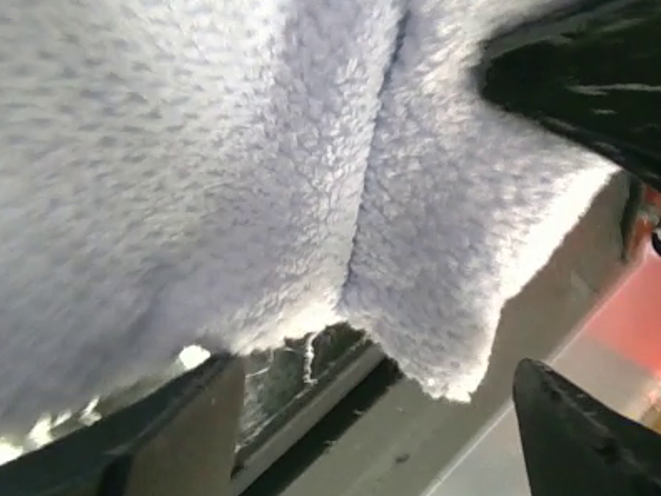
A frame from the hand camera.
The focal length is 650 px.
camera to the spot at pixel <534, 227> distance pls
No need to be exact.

0.14 m

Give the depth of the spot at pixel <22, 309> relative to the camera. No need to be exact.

0.12 m

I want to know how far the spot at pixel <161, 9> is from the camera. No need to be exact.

0.11 m

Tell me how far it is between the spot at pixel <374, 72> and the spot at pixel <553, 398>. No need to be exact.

0.07 m

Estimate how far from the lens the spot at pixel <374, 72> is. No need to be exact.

0.13 m

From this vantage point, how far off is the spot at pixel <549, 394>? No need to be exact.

0.11 m

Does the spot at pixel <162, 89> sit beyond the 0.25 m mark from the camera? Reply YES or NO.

NO

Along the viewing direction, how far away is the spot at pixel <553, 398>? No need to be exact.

0.11 m

